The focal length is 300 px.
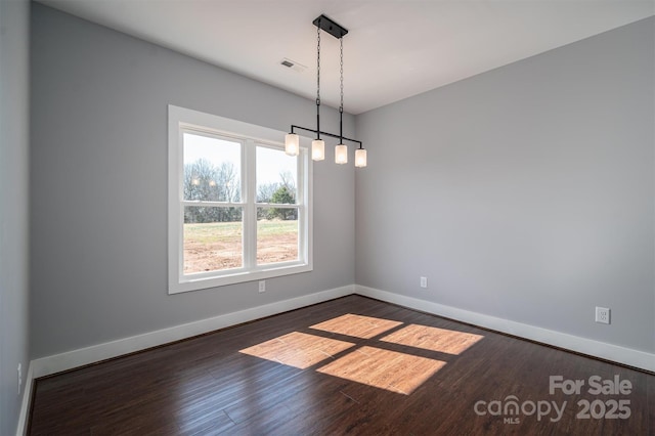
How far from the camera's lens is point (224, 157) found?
3.55 meters

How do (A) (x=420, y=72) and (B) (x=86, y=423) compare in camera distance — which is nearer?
(B) (x=86, y=423)

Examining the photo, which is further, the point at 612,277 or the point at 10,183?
the point at 612,277

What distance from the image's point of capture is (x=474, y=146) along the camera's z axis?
360 centimetres

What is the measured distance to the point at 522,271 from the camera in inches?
127

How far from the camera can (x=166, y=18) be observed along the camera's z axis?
2572 millimetres

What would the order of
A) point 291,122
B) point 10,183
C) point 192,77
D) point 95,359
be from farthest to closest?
point 291,122 → point 192,77 → point 95,359 → point 10,183

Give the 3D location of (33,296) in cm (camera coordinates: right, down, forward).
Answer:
(-228, 61, 236)

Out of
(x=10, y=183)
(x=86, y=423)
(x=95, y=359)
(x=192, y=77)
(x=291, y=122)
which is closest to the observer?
(x=10, y=183)

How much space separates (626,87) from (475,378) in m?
2.79

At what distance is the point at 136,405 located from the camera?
2.05m

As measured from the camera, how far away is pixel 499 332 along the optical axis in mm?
3338

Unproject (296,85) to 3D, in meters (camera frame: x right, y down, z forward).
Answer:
(-0.40, -1.68, 3.84)

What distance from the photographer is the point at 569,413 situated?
6.54 ft

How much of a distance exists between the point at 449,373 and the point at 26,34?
4.01m

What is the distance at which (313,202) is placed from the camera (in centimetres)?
436

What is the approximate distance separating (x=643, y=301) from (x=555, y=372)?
96cm

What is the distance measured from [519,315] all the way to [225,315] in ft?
10.5

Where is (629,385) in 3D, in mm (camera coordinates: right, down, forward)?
(2313, 1280, 2322)

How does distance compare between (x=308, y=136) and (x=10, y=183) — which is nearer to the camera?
(x=10, y=183)

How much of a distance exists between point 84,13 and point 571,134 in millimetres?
4452

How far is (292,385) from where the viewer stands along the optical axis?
2.29 meters

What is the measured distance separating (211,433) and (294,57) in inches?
129
